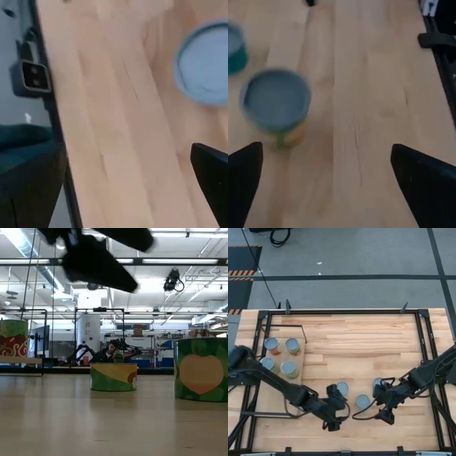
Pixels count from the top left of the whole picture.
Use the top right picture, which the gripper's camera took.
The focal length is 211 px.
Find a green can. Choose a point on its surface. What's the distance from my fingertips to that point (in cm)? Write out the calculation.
Where the fingertips would meet: at (332, 156), depth: about 11.0 cm
Green can: at (277, 100), depth: about 19.4 cm
Forward = object depth - fingertip depth = 19.4 - 11.0 = 8.4 cm
Right of the fingertips: about -4.3 cm
Down from the fingertips: about -3.6 cm
Total distance = sqrt(forward^2 + right^2 + down^2) = sqrt(8.4^2 + (-4.3)^2 + (-3.6)^2) = 10.1 cm
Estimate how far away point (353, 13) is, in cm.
35.1
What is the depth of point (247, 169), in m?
0.09
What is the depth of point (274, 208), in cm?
19.7
